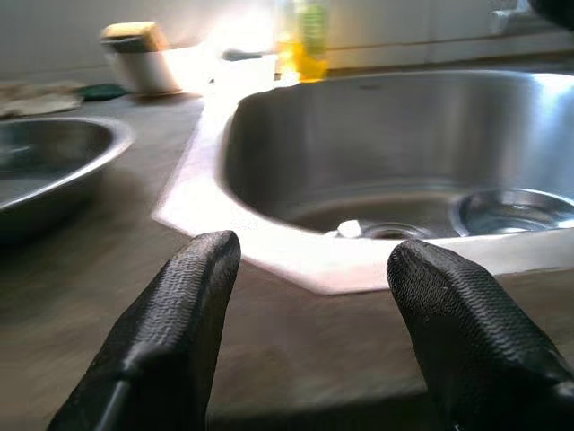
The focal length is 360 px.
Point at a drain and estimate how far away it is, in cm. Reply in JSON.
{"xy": [352, 229], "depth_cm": 54.8}
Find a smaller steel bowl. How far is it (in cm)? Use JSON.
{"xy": [55, 159], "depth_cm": 24.6}
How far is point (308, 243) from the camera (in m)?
0.15
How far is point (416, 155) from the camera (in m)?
0.58
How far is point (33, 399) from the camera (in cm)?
9.3
